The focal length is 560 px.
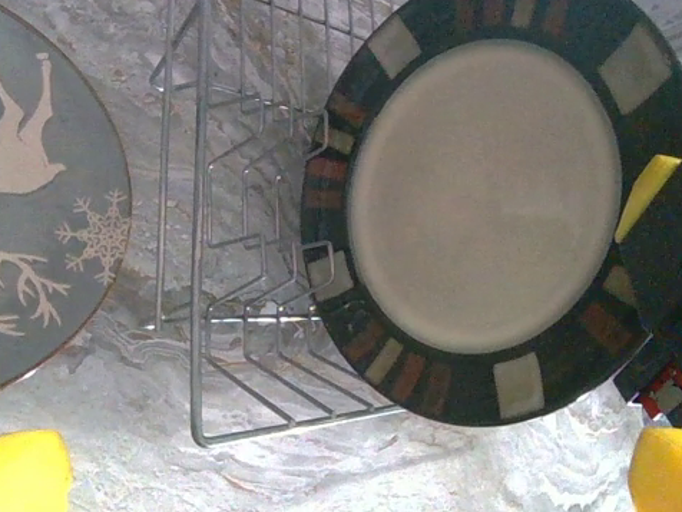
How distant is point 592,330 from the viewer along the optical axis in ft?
0.80

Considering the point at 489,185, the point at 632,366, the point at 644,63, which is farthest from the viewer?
the point at 489,185

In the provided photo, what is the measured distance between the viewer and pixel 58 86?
0.31 meters

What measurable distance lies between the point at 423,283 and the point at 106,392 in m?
0.19

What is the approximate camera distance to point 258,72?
42.1cm

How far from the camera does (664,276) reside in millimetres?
178

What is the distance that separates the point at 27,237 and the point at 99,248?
3.6cm

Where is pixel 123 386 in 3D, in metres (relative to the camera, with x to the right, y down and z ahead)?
(-0.127, 0.076, 0.328)

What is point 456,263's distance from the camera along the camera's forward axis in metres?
0.30

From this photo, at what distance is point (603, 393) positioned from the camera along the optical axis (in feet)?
2.24

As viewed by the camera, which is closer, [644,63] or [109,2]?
[644,63]

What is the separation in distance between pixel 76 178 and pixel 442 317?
21.7 centimetres

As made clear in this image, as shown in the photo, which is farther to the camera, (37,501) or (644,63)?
(644,63)

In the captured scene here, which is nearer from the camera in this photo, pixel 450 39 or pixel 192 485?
pixel 450 39

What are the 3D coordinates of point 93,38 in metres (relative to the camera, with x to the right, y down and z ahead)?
(-0.153, -0.135, 0.344)

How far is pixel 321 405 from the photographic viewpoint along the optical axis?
16.18 inches

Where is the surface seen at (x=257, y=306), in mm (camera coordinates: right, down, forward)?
(-58, 35, 393)

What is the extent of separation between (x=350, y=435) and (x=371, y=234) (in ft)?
0.57

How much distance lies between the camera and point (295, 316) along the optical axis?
41.0 centimetres

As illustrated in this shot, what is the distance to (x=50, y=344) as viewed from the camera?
0.939 ft

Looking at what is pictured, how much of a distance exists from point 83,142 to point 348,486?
29.9 cm

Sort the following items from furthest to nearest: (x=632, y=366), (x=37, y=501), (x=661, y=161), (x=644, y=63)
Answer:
(x=644, y=63) → (x=661, y=161) → (x=632, y=366) → (x=37, y=501)

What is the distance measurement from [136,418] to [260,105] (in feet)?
0.76
